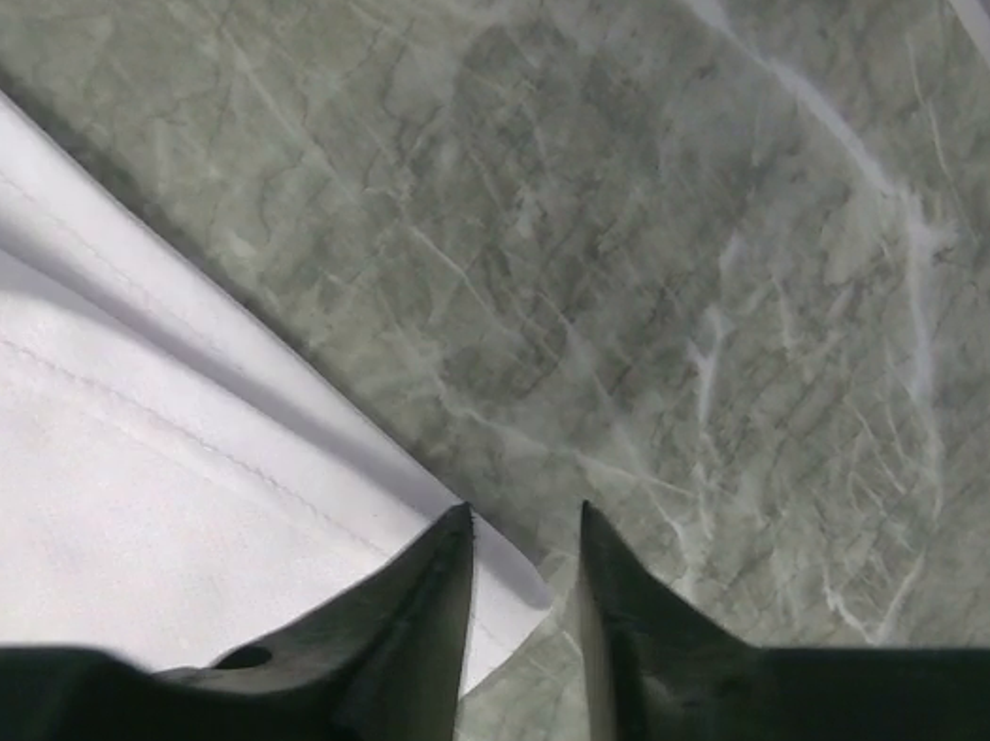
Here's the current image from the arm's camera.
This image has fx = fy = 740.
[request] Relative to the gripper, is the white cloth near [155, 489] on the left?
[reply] yep
